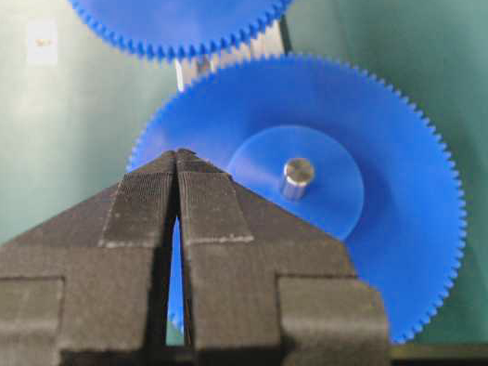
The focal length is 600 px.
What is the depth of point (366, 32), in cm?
36.9
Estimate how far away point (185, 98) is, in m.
0.293
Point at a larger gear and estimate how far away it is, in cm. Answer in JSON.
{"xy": [395, 228], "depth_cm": 26.4}
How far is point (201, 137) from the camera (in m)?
0.285
